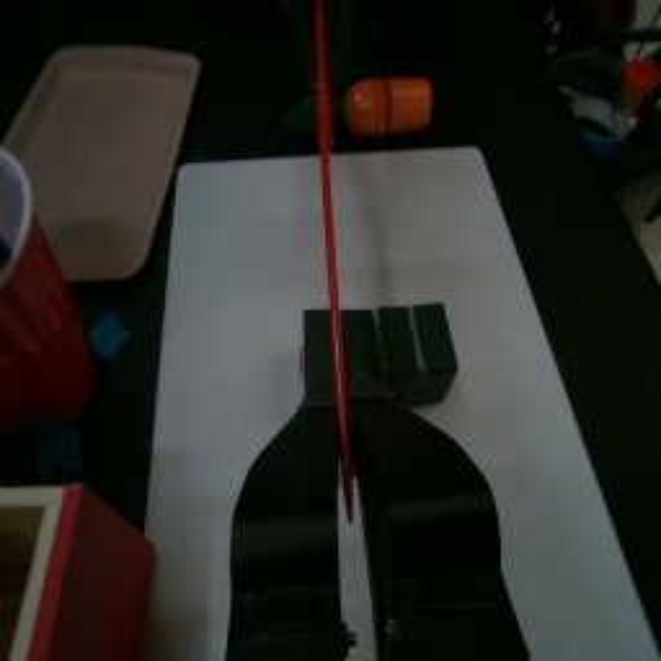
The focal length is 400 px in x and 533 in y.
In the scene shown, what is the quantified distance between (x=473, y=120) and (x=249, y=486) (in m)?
0.408

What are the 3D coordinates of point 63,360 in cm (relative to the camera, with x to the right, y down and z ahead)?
(-15.6, 1.2, 22.8)

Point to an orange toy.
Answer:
(393,101)

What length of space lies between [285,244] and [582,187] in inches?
10.83

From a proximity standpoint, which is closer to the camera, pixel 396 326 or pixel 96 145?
pixel 396 326

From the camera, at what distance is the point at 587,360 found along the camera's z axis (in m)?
0.284

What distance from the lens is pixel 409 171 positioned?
1.205 ft

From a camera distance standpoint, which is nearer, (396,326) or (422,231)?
(396,326)

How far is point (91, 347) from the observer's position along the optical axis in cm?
28.1

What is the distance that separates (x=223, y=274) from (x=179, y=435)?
0.102 m

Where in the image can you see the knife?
[331, 233]

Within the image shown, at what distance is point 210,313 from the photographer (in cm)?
29.6

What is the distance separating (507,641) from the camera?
0.064 metres

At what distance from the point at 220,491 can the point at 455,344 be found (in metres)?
0.175

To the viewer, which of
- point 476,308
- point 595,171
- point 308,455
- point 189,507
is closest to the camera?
point 308,455

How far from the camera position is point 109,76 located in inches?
16.97

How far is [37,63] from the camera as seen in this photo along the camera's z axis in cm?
44.0

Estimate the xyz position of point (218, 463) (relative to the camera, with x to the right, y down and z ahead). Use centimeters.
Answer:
(-7.1, 6.1, 24.6)

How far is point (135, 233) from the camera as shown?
0.329 meters
